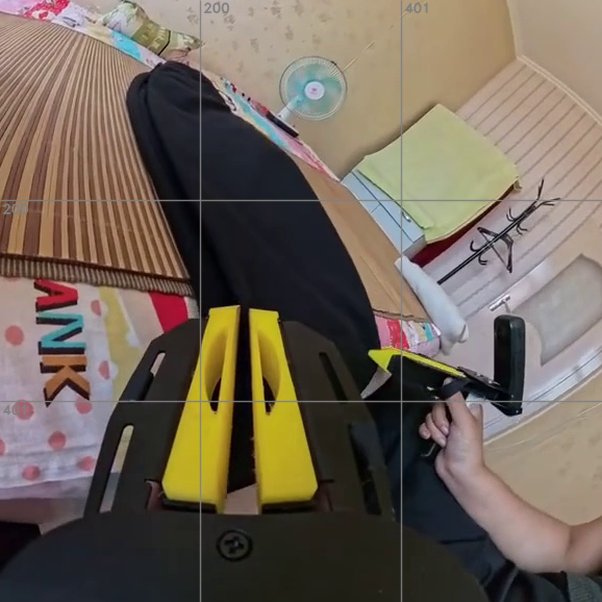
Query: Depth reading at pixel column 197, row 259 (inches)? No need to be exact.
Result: around 12 inches
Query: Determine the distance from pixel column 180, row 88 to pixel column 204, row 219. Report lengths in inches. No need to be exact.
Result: around 28 inches
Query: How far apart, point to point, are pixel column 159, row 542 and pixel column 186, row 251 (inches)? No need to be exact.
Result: around 12 inches
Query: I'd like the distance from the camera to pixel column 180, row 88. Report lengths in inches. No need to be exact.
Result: around 28 inches
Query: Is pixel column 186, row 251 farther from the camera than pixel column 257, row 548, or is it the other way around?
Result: pixel column 186, row 251
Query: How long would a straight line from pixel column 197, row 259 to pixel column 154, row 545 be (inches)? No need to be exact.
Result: around 12 inches
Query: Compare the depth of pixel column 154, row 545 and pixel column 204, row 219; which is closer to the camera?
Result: pixel column 154, row 545
